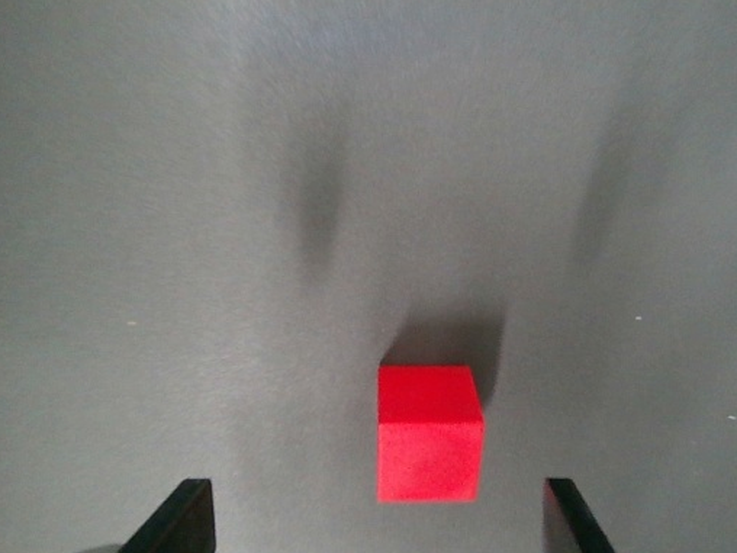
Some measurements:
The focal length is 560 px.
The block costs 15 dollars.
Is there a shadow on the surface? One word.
Yes
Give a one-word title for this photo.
Cube
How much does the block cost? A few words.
15 dollars
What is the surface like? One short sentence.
It is a plain, smooth grey surface.
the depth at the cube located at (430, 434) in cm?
17.6 cm
